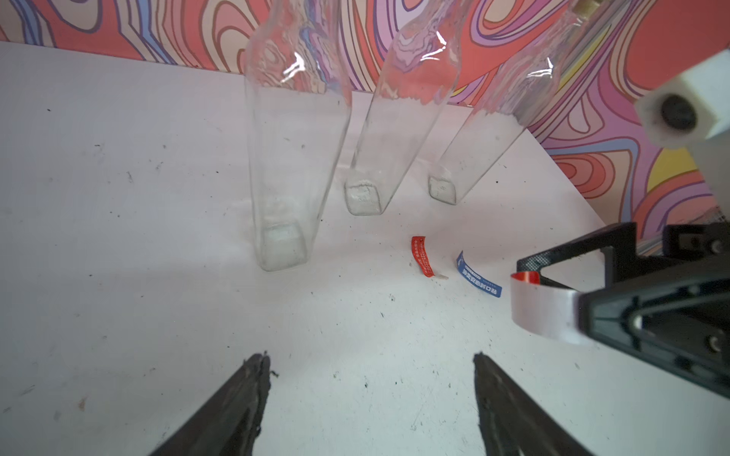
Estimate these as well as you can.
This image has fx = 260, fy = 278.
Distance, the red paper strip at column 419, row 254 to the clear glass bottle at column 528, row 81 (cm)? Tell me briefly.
~21.9cm
